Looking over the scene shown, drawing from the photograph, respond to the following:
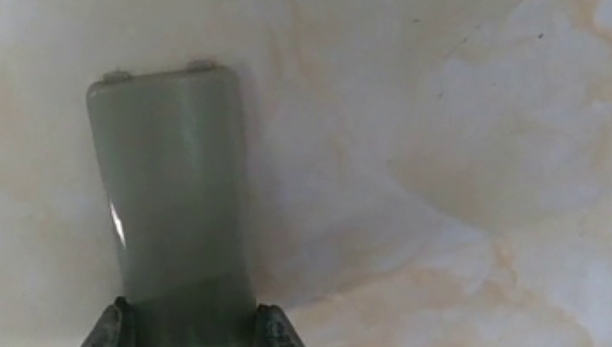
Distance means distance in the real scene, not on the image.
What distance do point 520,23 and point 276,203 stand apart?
51 millimetres

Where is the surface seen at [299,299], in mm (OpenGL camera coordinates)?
(-2, -26, -153)

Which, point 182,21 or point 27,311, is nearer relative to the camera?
point 182,21

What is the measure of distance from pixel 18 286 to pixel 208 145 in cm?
4.8

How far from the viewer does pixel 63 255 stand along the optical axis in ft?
0.442

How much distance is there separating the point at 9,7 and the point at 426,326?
0.351 feet

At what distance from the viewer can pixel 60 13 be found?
0.367 ft

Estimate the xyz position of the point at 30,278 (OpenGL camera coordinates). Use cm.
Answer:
(-5.2, -2.0, -13.6)

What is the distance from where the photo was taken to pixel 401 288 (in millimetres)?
158

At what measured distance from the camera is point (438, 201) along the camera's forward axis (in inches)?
5.82

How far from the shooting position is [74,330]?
145 millimetres

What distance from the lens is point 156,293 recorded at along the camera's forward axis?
0.437 feet

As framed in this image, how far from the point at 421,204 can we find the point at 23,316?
0.080 meters

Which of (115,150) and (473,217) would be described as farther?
(473,217)

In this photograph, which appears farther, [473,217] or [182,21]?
[473,217]

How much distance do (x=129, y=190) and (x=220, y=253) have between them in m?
0.020

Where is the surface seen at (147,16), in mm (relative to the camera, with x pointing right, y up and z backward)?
(-25, 24, -116)

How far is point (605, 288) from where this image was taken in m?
0.171

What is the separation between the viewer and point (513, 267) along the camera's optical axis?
6.38 inches

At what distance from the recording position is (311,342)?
16.1 cm

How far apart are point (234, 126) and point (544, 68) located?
0.181 ft
